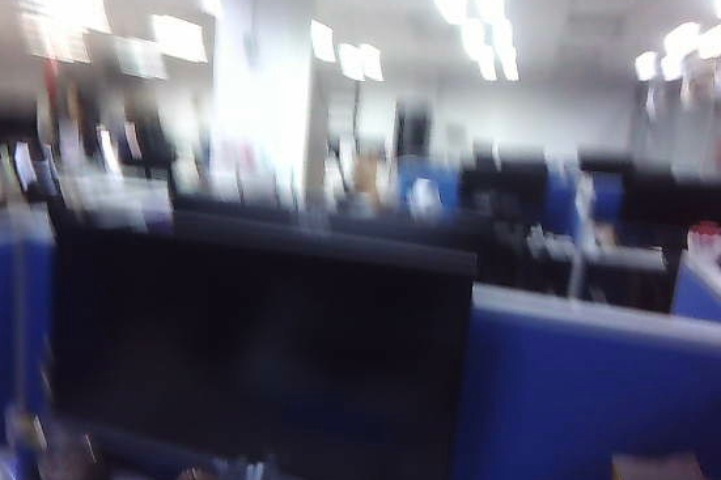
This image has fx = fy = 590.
| the monitor z distance from camera | 0.80 m |
| the monitor width (real) | 0.33 m |
